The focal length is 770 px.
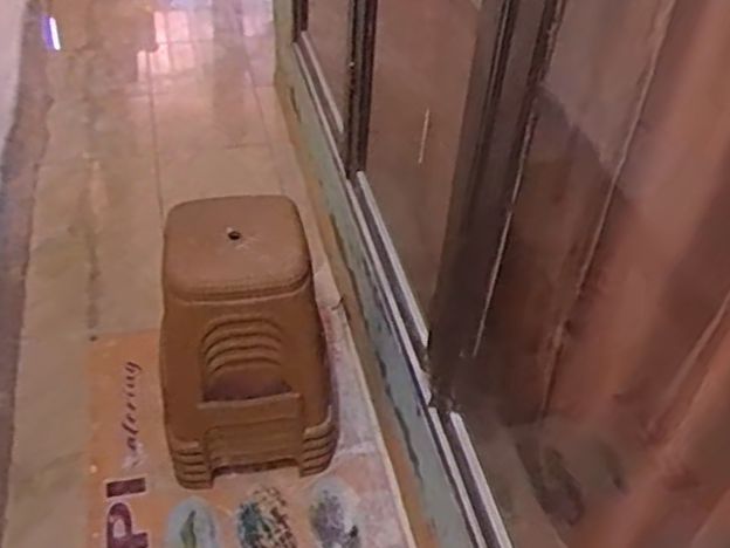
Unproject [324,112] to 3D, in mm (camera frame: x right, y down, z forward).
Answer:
(-113, -450, 2138)

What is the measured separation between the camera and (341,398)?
184.6 centimetres

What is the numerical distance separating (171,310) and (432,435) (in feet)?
1.761

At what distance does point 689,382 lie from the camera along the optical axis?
968 mm

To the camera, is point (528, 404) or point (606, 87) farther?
point (528, 404)

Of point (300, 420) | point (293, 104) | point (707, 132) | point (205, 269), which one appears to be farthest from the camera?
point (293, 104)

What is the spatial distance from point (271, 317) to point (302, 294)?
2.86 inches

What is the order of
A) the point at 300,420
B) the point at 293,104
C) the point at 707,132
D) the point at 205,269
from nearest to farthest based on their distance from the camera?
the point at 707,132 → the point at 205,269 → the point at 300,420 → the point at 293,104

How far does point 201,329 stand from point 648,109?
0.845m

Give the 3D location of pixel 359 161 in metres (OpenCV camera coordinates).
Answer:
(-0.013, -0.270, 1.830)

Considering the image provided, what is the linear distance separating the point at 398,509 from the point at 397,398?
245 millimetres

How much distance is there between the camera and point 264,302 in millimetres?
1393

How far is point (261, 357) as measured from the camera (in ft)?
4.822

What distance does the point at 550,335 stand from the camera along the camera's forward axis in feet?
4.401

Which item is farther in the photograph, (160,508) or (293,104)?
(293,104)

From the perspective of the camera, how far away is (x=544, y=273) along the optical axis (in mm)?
1276

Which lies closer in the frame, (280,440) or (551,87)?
(551,87)

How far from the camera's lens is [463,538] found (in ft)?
4.617

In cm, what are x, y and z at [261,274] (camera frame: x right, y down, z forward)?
(-18.8, 0.1, 138.7)

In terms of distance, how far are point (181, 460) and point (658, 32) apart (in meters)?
1.211

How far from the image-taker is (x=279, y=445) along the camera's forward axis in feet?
5.328

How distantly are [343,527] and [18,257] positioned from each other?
1.130 m

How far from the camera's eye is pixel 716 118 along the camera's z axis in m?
1.004
